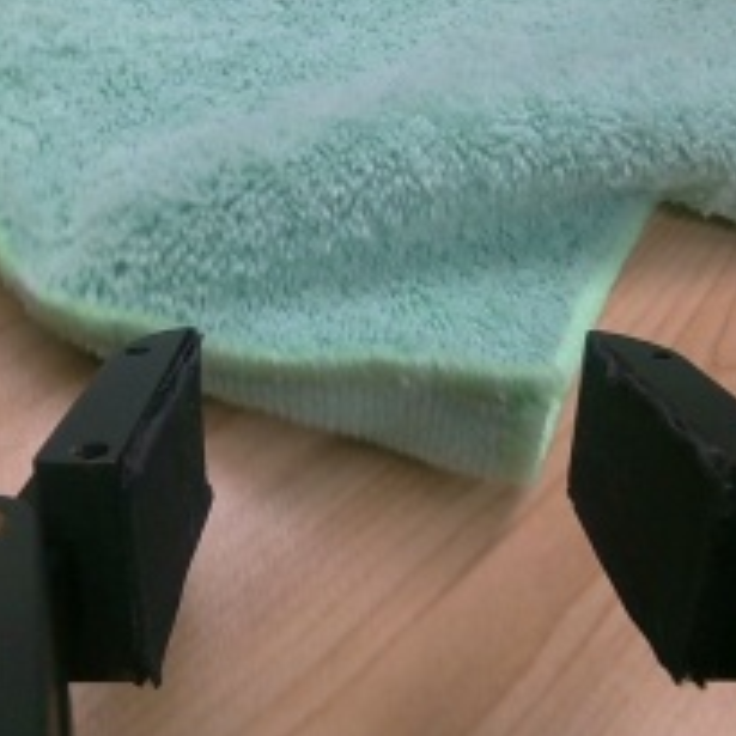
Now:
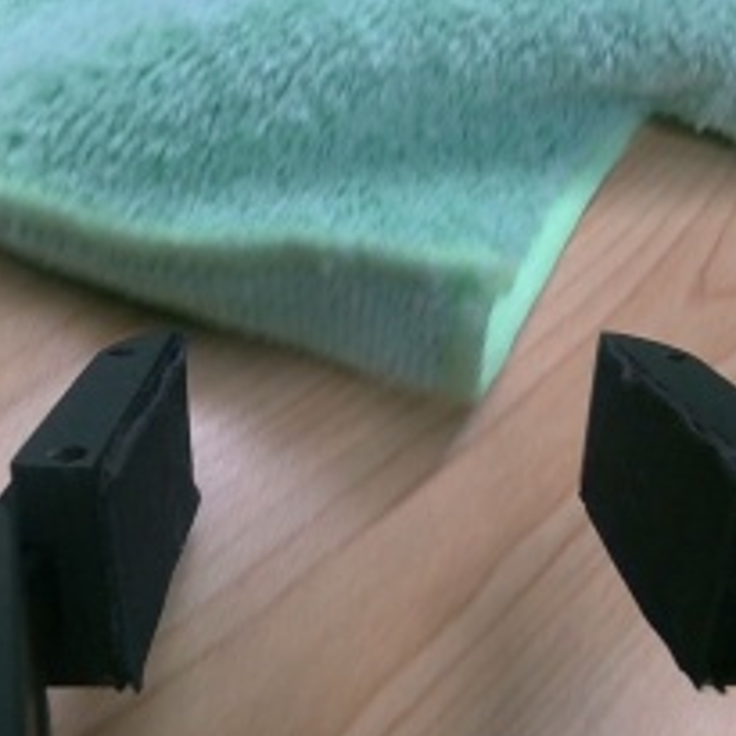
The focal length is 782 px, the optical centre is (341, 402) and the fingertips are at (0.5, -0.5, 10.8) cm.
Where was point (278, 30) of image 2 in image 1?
[342, 162]
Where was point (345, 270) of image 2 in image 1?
[420, 383]
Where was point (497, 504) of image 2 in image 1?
[548, 572]
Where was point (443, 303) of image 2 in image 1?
[506, 409]
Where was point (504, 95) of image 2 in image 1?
[535, 201]
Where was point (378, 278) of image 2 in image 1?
[449, 389]
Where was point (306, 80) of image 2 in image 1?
[368, 203]
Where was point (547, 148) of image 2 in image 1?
[572, 241]
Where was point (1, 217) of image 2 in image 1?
[114, 339]
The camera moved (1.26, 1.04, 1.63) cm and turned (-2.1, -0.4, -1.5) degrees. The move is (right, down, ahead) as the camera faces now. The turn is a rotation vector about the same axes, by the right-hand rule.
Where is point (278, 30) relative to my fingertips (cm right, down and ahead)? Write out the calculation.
Match in image 1: (342, 162)
Lens distortion: small
With the camera's turn undone = (342, 162) rotated by (2.1, 0.4, 1.5) degrees = (354, 130)
Shift in y = 130 − 30 = 100 px
Pixels from centre = 130 − 402 = -272 px
Depth = (focal length × move down − pixels from centre × move ahead) ÷ shift = (782 × 1.04 − (-272) × 1.63) ÷ 100 = (813.28 − (-443.36)) ÷ 100 = 1256.64 ÷ 100 = 12.6 cm
Right of the camera = (x − centre x) × depth ÷ focal length = (278 − 341) × 12.6 ÷ 782 = -1.0 cm
Down from the camera = (y − centre y) × depth ÷ focal length = (30 − 402) × 12.6 ÷ 782 = -6.0 cm
Offset = (right, down, depth) − fingertips = (-1.0, -6.0, 12.6) − (0.5, -0.5, 10.8) = (-1.5, -5.5, 1.8) cm
Between the fingers? no
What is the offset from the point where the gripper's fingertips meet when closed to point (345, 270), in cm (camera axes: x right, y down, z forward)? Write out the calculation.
Match in image 1: (420, 383)
Lens distortion: small
With the camera's turn undone = (420, 383) rotated by (2.1, 0.4, 1.5) degrees = (426, 356)
Shift in y = 356 − 270 = 86 px
Pixels from centre = 356 − 402 = -46 px
Depth = (focal length × move down − pixels from centre × move ahead) ÷ shift = (782 × 1.04 − (-46) × 1.63) ÷ 86 = (813.28 − (-74.98)) ÷ 86 = 888.26 ÷ 86 = 10.3 cm
Right of the camera = (x − centre x) × depth ÷ focal length = (345 − 341) × 10.3 ÷ 782 = 0.1 cm
Down from the camera = (y − centre y) × depth ÷ focal length = (270 − 402) × 10.3 ÷ 782 = -1.7 cm
Offset = (right, down, depth) − fingertips = (0.1, -1.7, 10.3) − (0.5, -0.5, 10.8) = (-0.4, -1.2, -0.5) cm
Between the fingers? maybe
